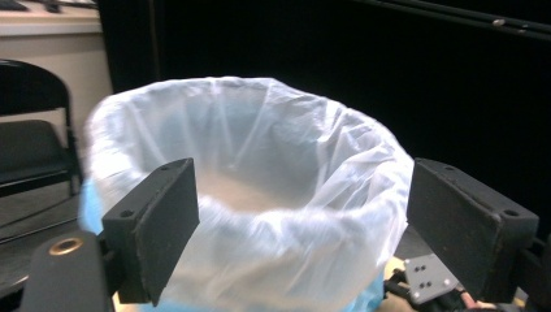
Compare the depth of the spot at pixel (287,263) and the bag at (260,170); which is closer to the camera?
the spot at pixel (287,263)
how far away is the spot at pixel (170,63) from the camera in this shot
136.4 cm
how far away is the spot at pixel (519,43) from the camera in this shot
80.8 cm
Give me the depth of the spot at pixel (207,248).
13.0 cm
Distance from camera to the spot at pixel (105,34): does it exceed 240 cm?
no
